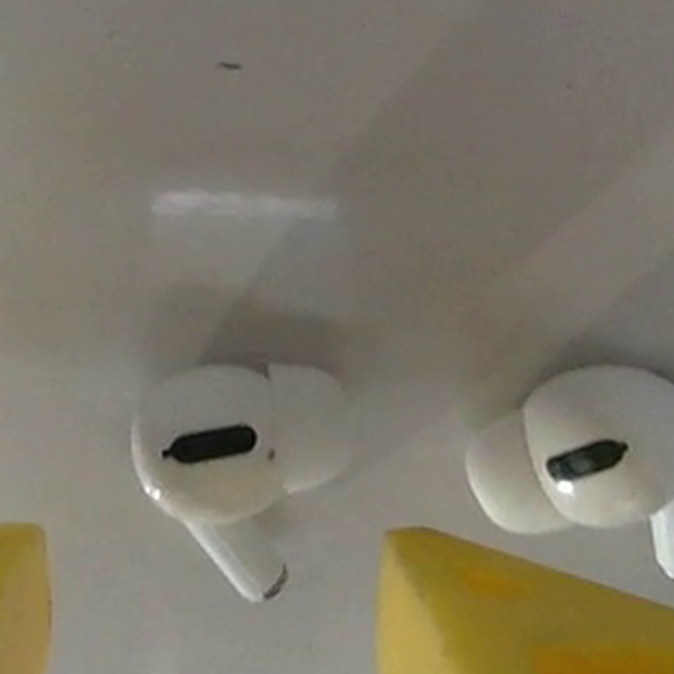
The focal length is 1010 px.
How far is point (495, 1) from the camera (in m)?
0.085
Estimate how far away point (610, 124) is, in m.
0.090
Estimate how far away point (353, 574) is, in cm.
12.2
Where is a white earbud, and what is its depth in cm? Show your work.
Pixel: (605, 443)
Edge pixels: (586, 525), (631, 369)
Span in pixels = sqrt((631 - 586)^2 + (525 - 369)^2) = 162 px
True span ≈ 1.6 cm
Distance from the camera = focal length * true span / span in pixels = 1010 * 1.6 / 162 = 10.0 cm
